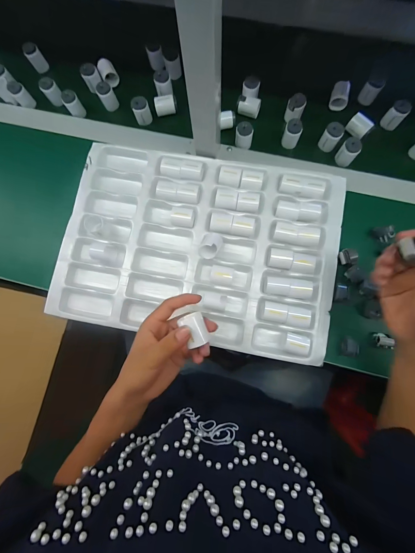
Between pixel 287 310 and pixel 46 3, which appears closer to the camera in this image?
pixel 287 310

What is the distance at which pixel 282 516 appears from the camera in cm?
21.1

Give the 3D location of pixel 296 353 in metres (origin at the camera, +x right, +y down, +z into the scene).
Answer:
(0.136, 0.117, 0.383)

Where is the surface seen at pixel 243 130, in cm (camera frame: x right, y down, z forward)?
(6.4, -25.9, 44.6)

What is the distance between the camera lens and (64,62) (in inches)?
27.83

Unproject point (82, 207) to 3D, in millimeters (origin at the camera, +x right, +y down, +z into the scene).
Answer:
(-221, -122, 446)

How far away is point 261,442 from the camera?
1.024ft

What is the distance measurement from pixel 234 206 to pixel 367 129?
0.27 meters

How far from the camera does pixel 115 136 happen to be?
888mm

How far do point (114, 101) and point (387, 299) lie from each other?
579 mm

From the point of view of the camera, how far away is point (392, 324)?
31.3 cm

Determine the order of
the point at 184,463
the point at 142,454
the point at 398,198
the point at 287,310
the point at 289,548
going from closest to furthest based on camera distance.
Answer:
the point at 289,548 < the point at 184,463 < the point at 142,454 < the point at 287,310 < the point at 398,198

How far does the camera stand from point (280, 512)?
0.21 metres

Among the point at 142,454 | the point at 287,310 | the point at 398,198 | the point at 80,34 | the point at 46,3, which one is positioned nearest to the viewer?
the point at 142,454

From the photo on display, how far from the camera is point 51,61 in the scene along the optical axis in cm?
68.7

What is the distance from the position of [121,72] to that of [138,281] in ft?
2.54

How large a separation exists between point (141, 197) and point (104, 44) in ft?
2.14

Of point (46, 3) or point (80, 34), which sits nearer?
point (46, 3)

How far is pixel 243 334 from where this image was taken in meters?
0.40

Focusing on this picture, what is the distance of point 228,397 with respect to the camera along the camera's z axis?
0.44 m

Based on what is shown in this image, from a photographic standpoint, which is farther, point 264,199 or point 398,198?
point 398,198

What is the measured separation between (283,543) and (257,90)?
0.61 meters

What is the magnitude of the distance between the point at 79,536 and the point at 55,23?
102.0cm
